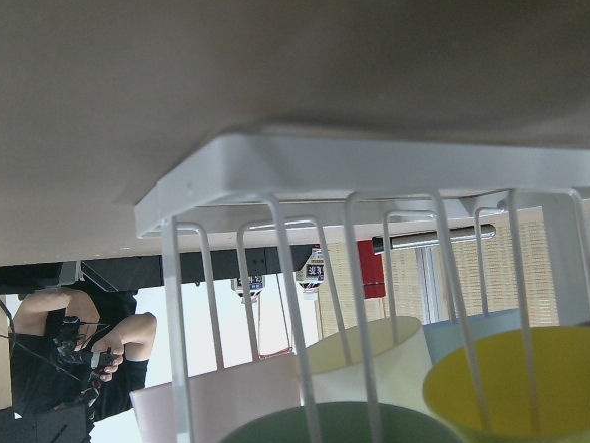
Quick one: depth of pixel x=420, y=122?

It's 12.2 centimetres away.

What's farther from the viewpoint: pixel x=27, y=197 or pixel x=7, y=223?

Pixel x=7, y=223 is the farther one.

Using depth, how far is pixel x=7, y=223 from pixel x=409, y=427?

Around 20.4 centimetres, point to point.

Work out how much farther pixel x=90, y=236 lies from the camera than pixel x=577, y=353 does.

Pixel x=90, y=236 sits 15.1 centimetres further back.

What's the length of the vector from pixel x=577, y=353 to pixel x=471, y=157?

Approximately 10.1 centimetres.

Say the depth of pixel x=409, y=427.

Roughly 15.3 centimetres.

From the camera, how far is pixel x=471, y=157?

That's 14.2 centimetres.

